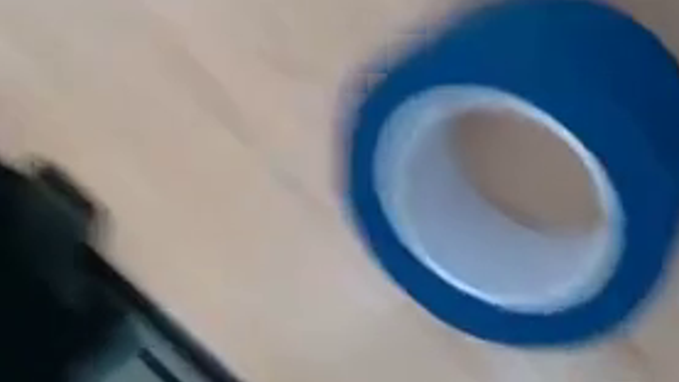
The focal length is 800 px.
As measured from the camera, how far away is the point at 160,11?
19.4cm

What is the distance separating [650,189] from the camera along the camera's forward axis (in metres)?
0.116

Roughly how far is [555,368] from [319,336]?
0.239 ft

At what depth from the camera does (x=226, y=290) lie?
239mm

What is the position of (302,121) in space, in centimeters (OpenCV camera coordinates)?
(-0.8, -1.5, 18.5)

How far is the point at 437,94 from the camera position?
0.424 ft

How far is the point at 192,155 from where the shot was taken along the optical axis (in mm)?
214

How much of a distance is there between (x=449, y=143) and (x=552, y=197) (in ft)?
0.076

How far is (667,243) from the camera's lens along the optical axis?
0.119 metres

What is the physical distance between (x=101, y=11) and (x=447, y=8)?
95mm

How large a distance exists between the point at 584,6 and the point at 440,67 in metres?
0.026

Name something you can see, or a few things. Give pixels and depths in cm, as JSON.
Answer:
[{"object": "roll", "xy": [525, 170], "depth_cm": 15.8}]

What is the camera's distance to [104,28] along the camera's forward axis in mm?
208

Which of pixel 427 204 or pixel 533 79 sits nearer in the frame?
pixel 533 79

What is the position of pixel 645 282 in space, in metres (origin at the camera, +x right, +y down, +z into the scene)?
(0.050, 0.015, 0.124)

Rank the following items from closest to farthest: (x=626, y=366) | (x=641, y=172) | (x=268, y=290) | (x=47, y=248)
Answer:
(x=641, y=172)
(x=626, y=366)
(x=268, y=290)
(x=47, y=248)

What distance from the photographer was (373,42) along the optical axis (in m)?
0.163

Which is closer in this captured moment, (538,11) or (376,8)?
(538,11)
